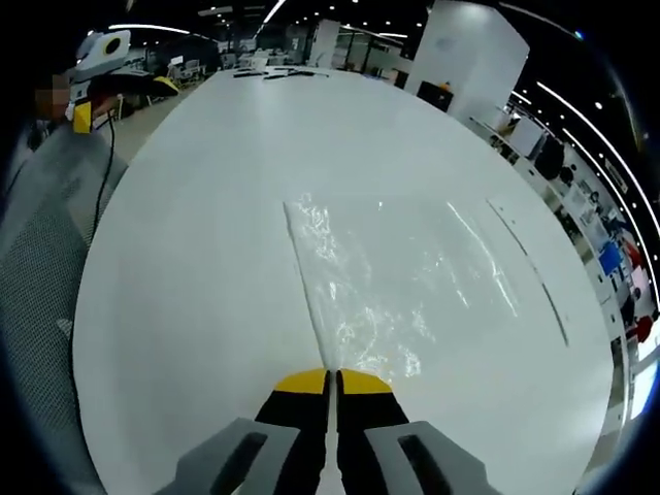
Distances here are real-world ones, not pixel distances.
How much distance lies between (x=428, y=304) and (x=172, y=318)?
19.3 centimetres

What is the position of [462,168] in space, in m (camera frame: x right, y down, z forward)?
(0.270, -0.201, 0.356)

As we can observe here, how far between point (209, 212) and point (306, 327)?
5.32 inches

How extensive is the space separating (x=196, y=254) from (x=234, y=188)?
8.5cm

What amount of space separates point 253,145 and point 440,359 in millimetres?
320

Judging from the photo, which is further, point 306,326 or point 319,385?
point 306,326

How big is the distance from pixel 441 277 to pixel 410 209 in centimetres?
8.8

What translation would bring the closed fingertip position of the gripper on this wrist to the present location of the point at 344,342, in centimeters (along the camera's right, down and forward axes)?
(-0.2, -0.6, 0.7)

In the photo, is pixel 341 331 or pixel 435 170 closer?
pixel 341 331

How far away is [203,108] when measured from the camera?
0.340 metres

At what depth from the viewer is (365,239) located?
187mm

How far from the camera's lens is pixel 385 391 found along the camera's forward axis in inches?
3.22

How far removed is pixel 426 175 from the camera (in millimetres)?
287

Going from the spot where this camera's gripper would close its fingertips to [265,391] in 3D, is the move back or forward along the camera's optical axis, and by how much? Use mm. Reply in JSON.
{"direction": "back", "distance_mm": 19}

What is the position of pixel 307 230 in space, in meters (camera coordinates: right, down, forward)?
(-0.020, -0.030, 0.181)

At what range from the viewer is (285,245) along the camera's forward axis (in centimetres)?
16.8

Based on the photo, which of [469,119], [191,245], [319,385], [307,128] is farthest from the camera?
[469,119]

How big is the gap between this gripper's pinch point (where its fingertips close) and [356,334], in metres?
0.016

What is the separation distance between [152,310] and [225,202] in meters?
0.118

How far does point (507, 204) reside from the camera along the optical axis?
330mm

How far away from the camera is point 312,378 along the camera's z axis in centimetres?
9.2

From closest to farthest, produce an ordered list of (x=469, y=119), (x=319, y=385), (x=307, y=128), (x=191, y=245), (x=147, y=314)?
(x=319, y=385)
(x=147, y=314)
(x=191, y=245)
(x=307, y=128)
(x=469, y=119)

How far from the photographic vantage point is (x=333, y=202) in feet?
0.678

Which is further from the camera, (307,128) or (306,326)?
(307,128)

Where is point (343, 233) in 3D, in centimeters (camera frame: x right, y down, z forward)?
(1.1, -2.8, 18.6)

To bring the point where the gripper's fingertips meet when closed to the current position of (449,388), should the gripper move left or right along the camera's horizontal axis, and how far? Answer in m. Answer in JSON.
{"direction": "right", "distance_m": 0.076}

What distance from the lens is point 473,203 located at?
0.280m
